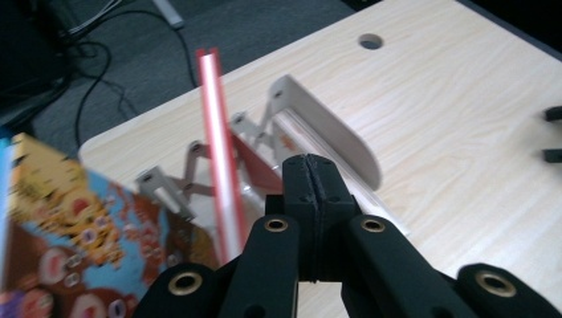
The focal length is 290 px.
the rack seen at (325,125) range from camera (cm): 28.1
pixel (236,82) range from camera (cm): 51.5
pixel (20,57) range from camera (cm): 120.6
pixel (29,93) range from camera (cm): 132.2
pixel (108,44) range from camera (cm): 153.2
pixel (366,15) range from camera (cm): 61.3
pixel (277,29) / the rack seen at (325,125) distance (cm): 146.9
